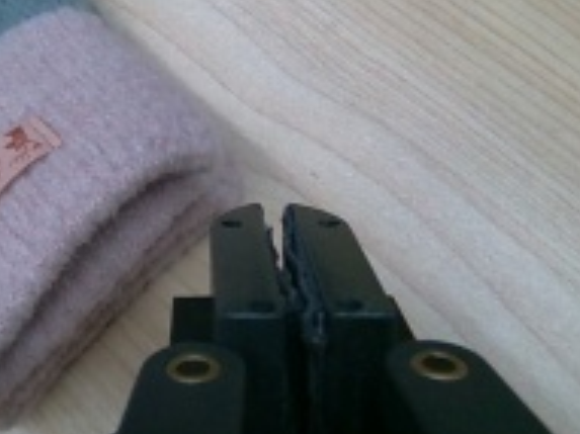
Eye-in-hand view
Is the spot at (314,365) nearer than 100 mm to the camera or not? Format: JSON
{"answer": true}
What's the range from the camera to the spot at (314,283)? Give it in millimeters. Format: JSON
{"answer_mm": 85}
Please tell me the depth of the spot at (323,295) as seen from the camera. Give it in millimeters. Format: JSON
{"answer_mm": 81}
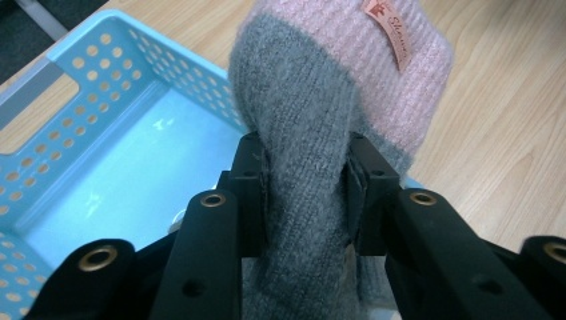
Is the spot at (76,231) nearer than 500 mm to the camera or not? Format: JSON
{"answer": true}
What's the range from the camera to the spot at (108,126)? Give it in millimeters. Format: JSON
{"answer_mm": 290}
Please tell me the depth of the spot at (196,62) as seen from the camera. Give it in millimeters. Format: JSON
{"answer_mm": 213}
